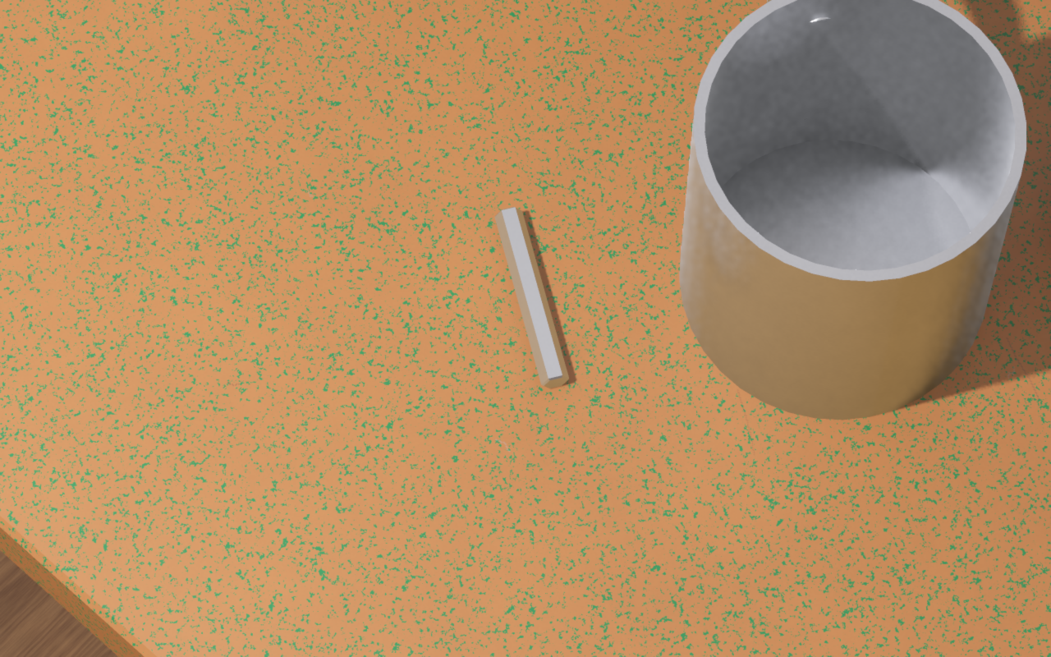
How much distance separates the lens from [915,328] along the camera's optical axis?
114.9 centimetres

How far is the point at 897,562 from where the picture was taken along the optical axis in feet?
3.885

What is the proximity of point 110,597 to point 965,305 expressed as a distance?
246mm

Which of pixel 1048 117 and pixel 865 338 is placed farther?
pixel 1048 117

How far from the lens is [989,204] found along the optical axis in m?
1.185

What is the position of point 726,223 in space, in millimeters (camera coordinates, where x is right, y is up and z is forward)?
(52, 27, 1122)

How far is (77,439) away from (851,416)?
0.708ft

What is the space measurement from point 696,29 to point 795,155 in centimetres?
5.1

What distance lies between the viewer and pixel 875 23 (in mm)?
1161

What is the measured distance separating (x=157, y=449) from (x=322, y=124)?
110 millimetres

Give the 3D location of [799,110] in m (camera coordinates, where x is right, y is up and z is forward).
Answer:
(0.077, 0.061, 1.208)

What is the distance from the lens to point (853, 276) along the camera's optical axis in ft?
3.648

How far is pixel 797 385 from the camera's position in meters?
1.182

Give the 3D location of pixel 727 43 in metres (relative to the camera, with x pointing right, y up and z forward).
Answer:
(0.053, 0.075, 1.138)

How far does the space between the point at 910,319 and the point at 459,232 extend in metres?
0.148

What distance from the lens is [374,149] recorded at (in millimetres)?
1232

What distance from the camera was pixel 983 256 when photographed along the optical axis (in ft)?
3.722

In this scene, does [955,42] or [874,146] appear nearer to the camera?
[955,42]

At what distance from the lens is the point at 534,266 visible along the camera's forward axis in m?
1.212

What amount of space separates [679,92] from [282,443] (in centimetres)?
15.6
